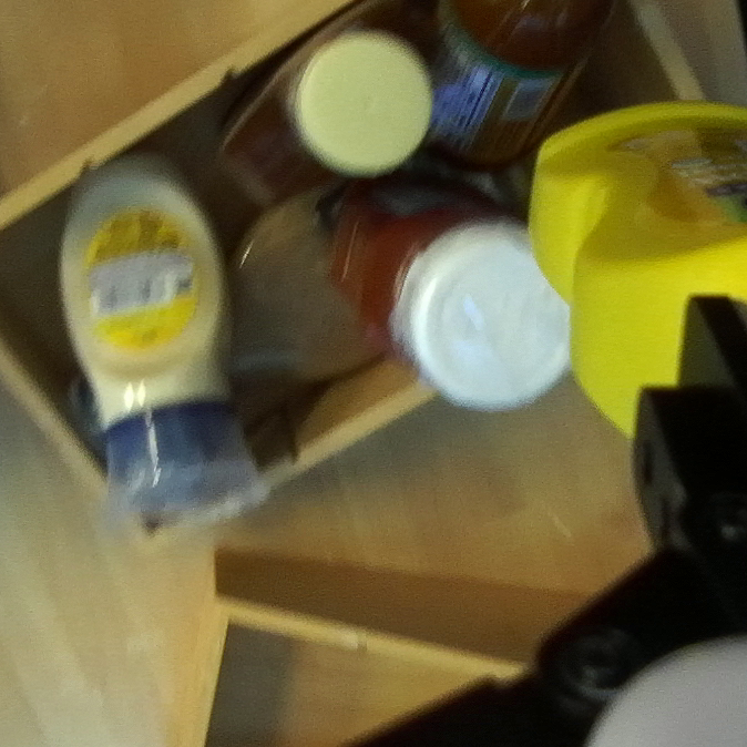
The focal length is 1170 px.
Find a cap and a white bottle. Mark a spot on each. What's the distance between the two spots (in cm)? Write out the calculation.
Cap: at (479, 325), depth ≈ 32.7 cm
White bottle: at (140, 249), depth ≈ 44.9 cm
Offset across the image ≈ 13.1 cm
Depth offset = 44.9 − 32.7 = 12.2 cm
Distance = √(offset across the image² + depth offset²) = √(13.1² + 12.2²) = 17.9 cm
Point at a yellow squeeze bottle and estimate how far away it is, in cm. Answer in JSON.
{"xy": [701, 200], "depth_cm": 19.1}
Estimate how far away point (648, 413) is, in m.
0.141
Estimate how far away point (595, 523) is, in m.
0.583
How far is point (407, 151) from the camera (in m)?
0.307
